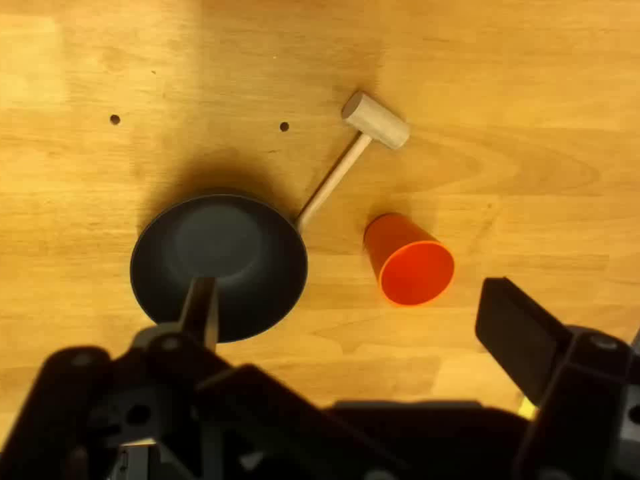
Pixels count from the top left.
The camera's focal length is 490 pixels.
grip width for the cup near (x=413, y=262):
10.2 cm
